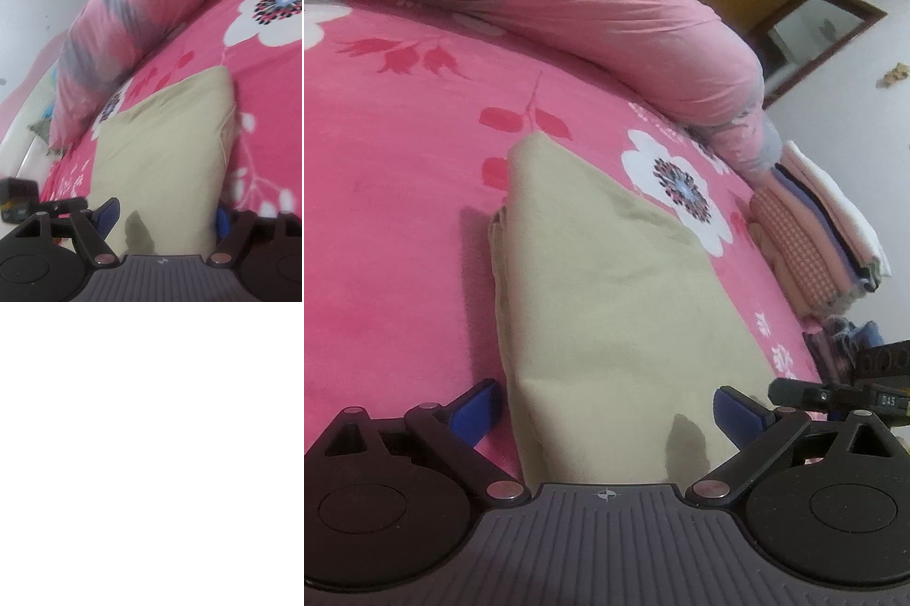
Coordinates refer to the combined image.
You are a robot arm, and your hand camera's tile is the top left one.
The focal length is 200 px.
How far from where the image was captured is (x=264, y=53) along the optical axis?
182 mm

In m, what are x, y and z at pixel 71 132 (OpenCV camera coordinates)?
(-0.345, -0.080, 0.812)

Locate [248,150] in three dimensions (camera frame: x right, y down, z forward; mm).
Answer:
(77, 0, 145)

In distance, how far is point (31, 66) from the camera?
1.181 metres

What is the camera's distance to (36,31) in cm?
124.2

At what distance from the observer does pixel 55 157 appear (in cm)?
105.7

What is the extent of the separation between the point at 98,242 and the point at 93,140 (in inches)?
24.09

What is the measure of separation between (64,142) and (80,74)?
33.2cm

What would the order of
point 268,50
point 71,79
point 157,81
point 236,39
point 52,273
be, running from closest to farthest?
point 52,273 < point 268,50 < point 236,39 < point 157,81 < point 71,79

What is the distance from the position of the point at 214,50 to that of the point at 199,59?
3.3 centimetres

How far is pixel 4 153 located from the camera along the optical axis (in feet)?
3.271

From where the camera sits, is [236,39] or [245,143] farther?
[236,39]

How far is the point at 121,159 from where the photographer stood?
8.71 inches

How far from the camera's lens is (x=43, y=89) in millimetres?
1189

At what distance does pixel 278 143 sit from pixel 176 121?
8.9 cm

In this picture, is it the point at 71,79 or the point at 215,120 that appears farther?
the point at 71,79

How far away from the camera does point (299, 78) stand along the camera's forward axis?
0.425ft
